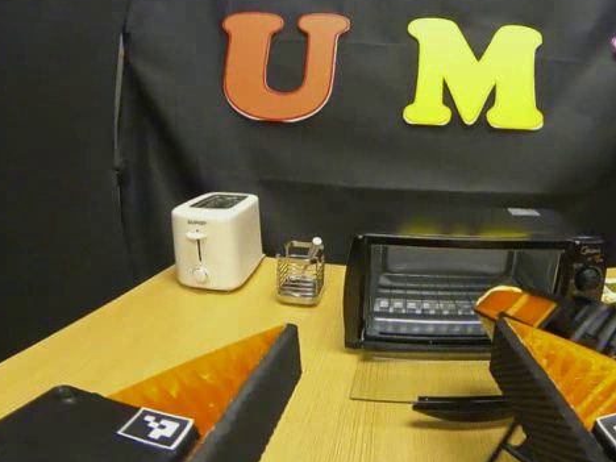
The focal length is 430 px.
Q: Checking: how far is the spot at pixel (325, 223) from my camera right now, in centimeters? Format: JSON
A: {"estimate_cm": 98}
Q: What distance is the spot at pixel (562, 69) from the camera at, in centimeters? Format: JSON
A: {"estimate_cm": 79}
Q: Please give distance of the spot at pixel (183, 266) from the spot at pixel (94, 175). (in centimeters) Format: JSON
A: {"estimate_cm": 44}
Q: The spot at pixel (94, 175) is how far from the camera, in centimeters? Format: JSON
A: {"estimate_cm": 94}
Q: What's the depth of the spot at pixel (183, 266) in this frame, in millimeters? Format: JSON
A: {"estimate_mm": 712}
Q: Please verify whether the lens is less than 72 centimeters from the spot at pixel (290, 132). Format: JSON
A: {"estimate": false}
